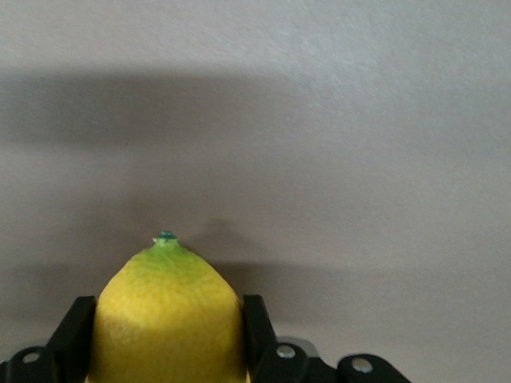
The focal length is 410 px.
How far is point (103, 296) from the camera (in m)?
0.142
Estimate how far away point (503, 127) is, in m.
0.153
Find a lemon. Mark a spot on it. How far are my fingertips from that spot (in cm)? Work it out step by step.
Where the fingertips would meet: at (169, 312), depth ~ 16.4 cm
Lemon: at (167, 341), depth ~ 12.5 cm
Ahead = object depth - fingertip depth = 12.5 - 16.4 = -3.9 cm
Right of the fingertips ~ 0.2 cm
Down from the fingertips ~ -0.5 cm
Distance = sqrt(ahead**2 + right**2 + down**2) = sqrt((-3.9)**2 + 0.2**2 + (-0.5)**2) = 3.9 cm
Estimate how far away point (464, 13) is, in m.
0.145
